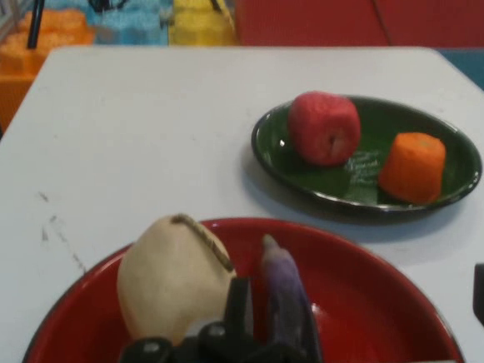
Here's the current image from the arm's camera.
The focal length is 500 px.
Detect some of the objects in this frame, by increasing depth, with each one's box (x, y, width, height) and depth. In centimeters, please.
beige round vegetable: [117, 214, 119, 131], 27.1 cm
purple eggplant: [261, 235, 61, 128], 30.3 cm
orange plastic block: [378, 132, 68, 72], 45.0 cm
red apple: [288, 92, 73, 74], 47.9 cm
green oval plate: [252, 97, 230, 116], 48.5 cm
orange plastic block: [0, 44, 38, 32], 84.1 cm
orange plastic block: [0, 74, 34, 58], 84.9 cm
blue plastic block: [96, 10, 71, 35], 97.8 cm
orange plastic block: [19, 9, 68, 24], 98.8 cm
yellow plastic block: [172, 11, 65, 35], 101.8 cm
yellow plastic block: [167, 23, 9, 22], 106.6 cm

